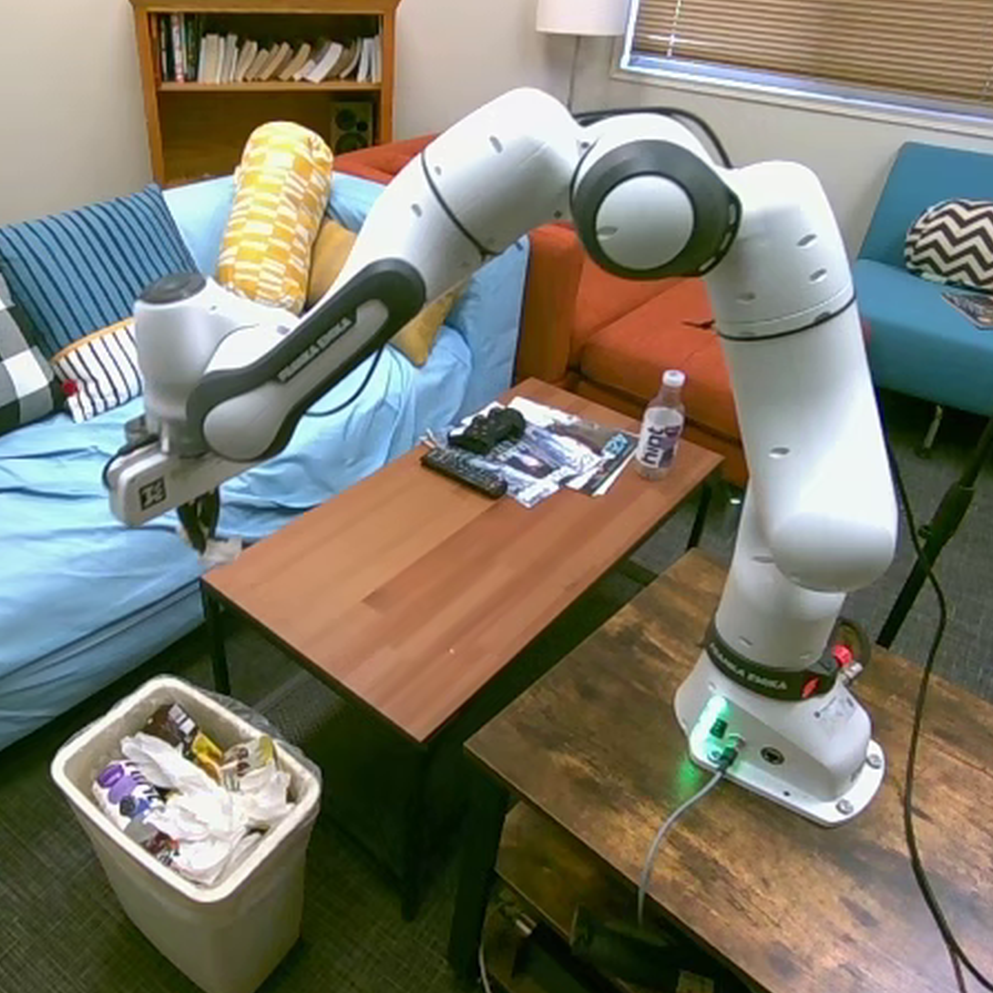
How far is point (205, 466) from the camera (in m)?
1.000
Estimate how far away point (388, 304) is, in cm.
75.7
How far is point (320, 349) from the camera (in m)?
0.777
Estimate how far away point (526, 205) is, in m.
0.726
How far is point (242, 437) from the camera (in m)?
0.817
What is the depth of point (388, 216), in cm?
76.0
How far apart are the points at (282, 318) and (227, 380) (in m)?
0.128
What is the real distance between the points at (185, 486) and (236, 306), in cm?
22.7
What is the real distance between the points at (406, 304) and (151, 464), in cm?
35.1
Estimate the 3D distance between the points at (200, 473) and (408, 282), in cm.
37.3
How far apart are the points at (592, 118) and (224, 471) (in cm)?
54.2
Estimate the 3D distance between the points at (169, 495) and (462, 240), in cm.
44.2
